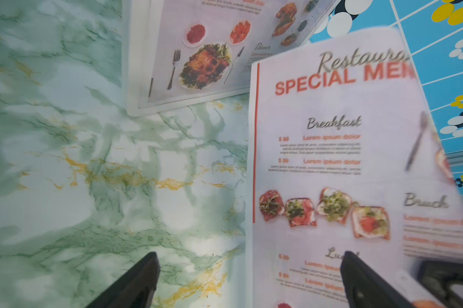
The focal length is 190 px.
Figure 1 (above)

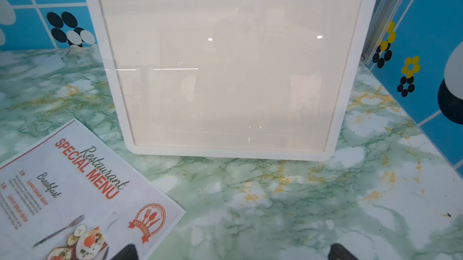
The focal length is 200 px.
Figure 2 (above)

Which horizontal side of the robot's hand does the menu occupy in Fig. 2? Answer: Left.
